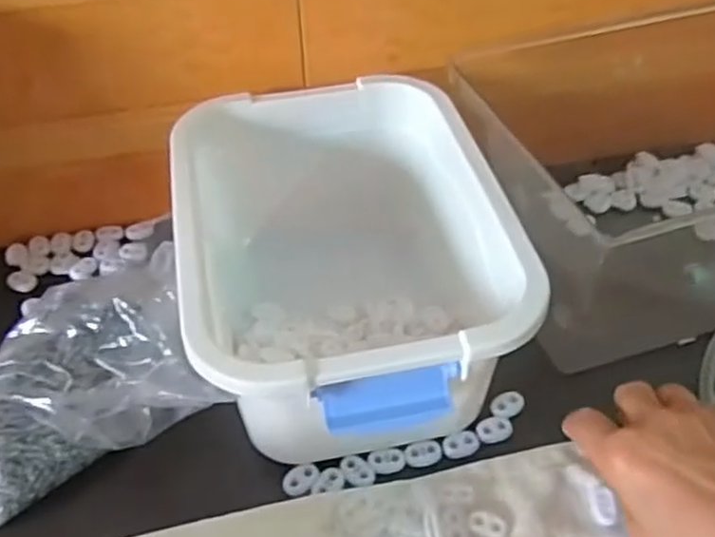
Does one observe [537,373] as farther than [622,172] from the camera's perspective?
No

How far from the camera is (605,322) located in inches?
18.80

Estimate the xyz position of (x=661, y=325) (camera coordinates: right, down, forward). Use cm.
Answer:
(20.8, 3.9, 49.2)

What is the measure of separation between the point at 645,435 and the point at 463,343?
102 millimetres

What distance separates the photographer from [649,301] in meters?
0.493

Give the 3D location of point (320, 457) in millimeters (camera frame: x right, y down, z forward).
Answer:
(-23, 115, 433)

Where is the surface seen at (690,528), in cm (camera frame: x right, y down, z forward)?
(15.1, 11.8, 32.7)

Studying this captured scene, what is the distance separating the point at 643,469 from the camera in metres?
0.343

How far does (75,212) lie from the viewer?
0.626 meters

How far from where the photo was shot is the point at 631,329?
482 millimetres

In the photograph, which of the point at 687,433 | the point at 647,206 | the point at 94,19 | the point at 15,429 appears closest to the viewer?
the point at 687,433

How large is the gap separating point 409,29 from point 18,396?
14.23 inches

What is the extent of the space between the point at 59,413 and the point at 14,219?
26.0cm

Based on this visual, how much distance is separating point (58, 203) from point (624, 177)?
494 millimetres

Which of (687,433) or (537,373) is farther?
(537,373)

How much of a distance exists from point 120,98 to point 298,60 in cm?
13.7

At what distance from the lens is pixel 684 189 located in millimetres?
606

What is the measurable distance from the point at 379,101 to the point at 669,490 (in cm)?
32.3

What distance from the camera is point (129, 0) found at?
1.520 ft

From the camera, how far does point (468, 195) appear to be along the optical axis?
447 mm

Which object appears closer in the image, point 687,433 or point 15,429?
point 687,433

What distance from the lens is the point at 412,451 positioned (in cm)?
43.7

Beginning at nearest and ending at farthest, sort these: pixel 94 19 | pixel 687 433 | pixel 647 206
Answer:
pixel 687 433
pixel 94 19
pixel 647 206
